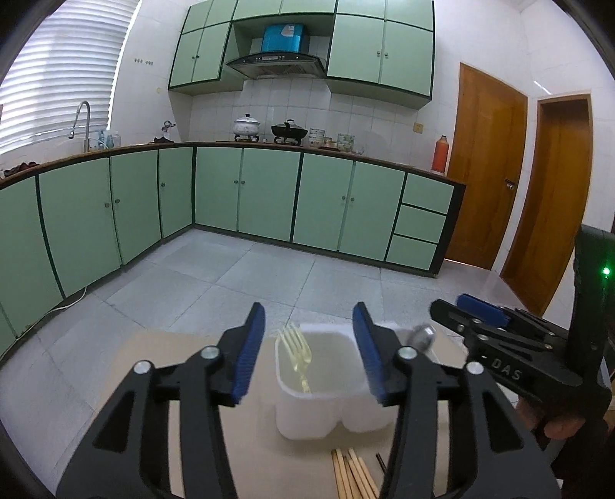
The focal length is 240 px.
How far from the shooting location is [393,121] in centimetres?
178.9

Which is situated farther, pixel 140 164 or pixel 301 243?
pixel 301 243

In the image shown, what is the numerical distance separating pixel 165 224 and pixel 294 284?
43.93 inches

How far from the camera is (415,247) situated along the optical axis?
1647 millimetres

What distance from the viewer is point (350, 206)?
64.61 inches

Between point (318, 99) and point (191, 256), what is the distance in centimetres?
172.9

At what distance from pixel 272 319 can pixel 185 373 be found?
1.098 meters

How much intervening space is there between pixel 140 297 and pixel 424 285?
1890mm

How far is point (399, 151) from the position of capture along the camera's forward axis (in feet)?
6.185

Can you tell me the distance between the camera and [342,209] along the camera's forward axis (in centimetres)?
166.2

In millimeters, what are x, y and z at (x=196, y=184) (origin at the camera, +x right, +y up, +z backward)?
(-974, 589, -1824)

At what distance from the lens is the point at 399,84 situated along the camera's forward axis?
4.224 ft

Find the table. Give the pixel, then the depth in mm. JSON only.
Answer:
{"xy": [250, 435], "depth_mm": 199}

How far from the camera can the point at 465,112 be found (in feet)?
5.111

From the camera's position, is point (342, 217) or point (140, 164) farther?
point (342, 217)

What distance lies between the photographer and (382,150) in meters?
1.917

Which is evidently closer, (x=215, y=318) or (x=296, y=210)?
(x=215, y=318)

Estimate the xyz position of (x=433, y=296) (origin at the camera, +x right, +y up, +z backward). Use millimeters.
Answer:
(874, -313, -1484)
